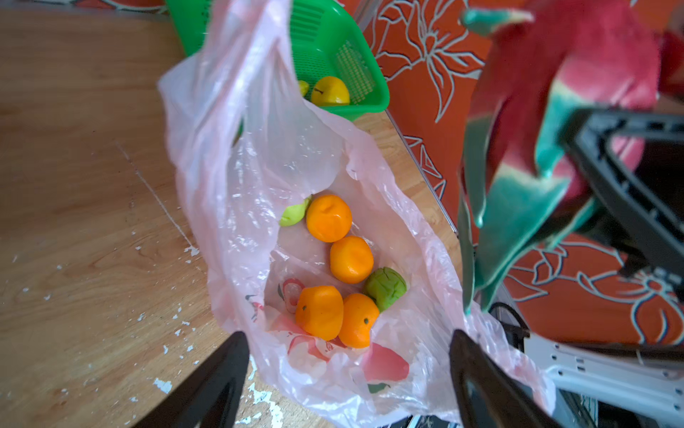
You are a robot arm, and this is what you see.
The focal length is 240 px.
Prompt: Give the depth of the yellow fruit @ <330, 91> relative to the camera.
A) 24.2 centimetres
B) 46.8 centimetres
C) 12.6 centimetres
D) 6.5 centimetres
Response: B) 46.8 centimetres

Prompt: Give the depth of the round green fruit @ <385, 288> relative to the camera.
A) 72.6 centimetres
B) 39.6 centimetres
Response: B) 39.6 centimetres

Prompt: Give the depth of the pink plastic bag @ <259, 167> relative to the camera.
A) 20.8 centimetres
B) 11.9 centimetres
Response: A) 20.8 centimetres

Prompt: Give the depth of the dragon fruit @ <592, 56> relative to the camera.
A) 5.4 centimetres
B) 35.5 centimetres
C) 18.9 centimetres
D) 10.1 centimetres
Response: D) 10.1 centimetres

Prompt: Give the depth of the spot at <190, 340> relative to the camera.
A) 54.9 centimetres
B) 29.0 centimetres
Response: B) 29.0 centimetres

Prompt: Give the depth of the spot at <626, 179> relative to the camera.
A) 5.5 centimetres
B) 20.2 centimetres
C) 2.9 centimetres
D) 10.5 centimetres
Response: D) 10.5 centimetres

